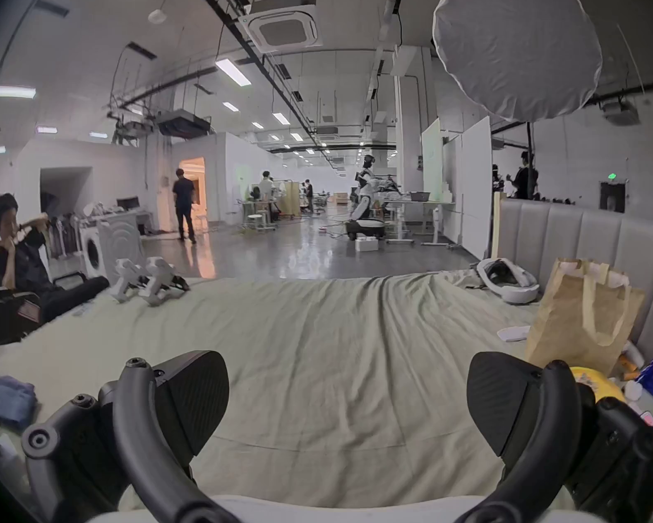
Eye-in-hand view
I need to know: is the point at column 385, row 214 over 12 m from the camera? Return a boolean. false
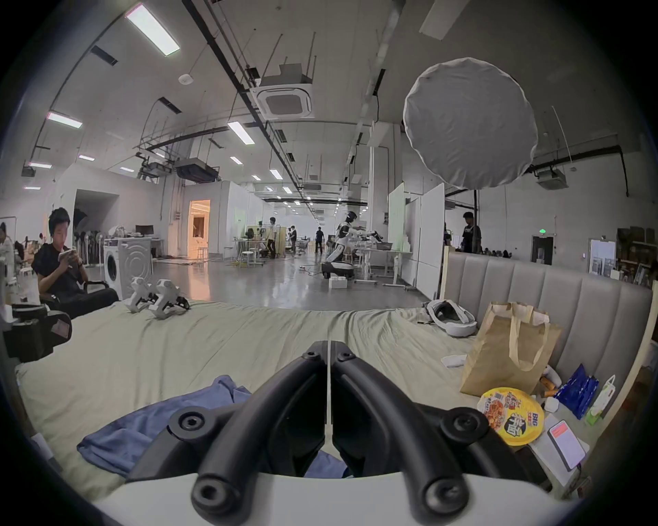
I need to know: is the point at column 460, row 349 over 0.4 m from the camera? Return a boolean. true
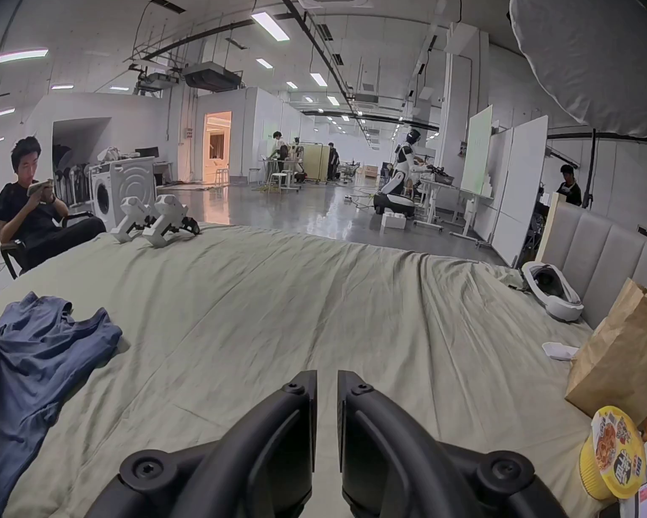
I need to know: is the point at column 336, row 109 over 10 m from the camera? Return a boolean. false
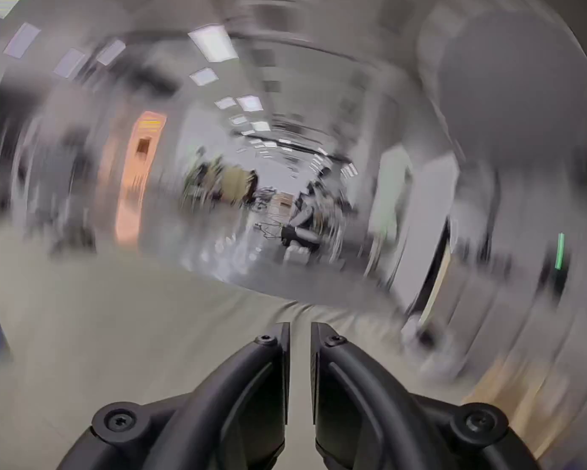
I need to know: is the point at column 474, row 163 over 0.6 m from the camera? Return a boolean. true
